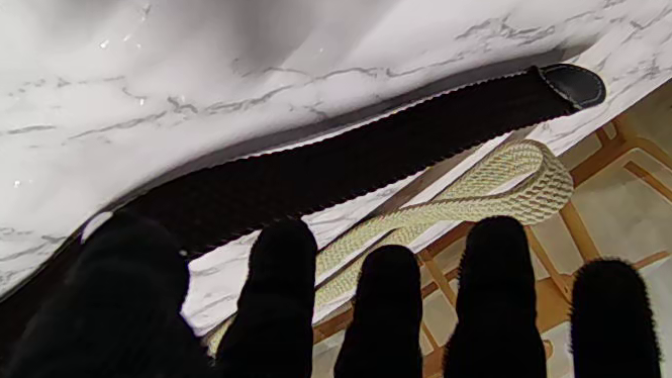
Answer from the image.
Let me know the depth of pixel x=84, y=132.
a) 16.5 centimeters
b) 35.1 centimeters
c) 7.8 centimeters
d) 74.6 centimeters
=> a
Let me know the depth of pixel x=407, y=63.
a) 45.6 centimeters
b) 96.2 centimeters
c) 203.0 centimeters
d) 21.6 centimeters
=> d
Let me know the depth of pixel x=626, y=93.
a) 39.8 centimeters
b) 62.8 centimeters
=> a
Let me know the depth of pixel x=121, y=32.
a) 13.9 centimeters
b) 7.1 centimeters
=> a
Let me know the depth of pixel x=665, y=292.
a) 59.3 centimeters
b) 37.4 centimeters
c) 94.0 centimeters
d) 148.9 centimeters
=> a
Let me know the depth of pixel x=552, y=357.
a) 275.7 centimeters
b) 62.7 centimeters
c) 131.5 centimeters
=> b
